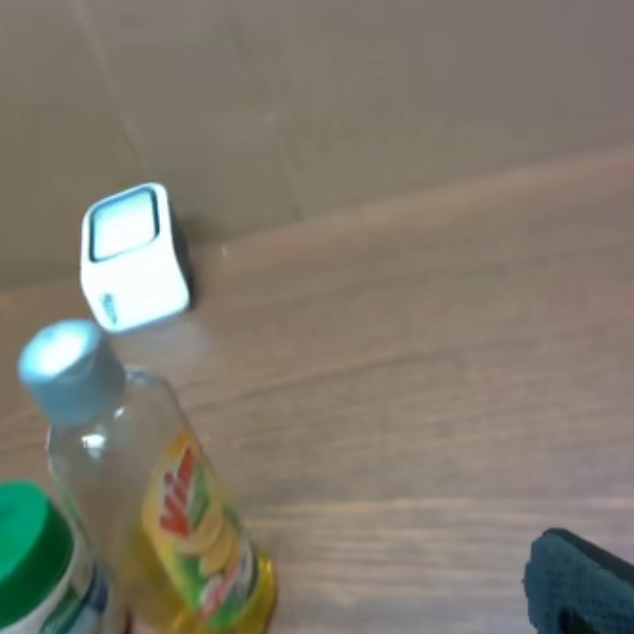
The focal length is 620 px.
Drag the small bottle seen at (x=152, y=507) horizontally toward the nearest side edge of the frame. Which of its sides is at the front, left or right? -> left
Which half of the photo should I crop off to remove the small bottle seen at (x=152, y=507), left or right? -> left
